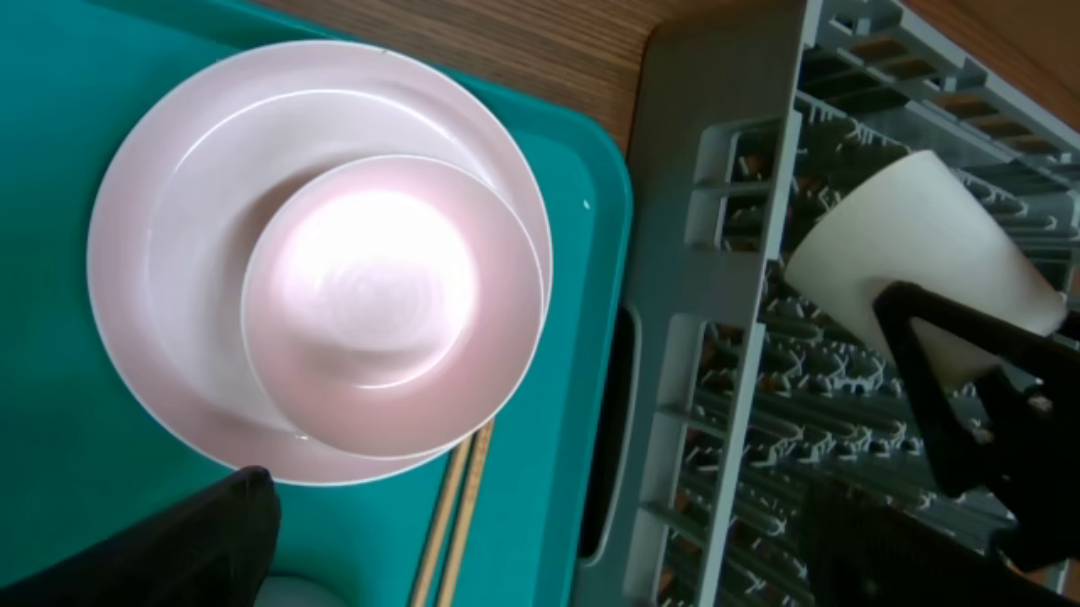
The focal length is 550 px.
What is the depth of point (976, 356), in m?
0.21
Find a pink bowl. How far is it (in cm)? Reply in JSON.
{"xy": [392, 306], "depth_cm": 25.4}
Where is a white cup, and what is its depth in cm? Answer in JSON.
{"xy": [908, 230], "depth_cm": 22.7}
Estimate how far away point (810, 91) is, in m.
0.36
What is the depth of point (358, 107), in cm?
23.4
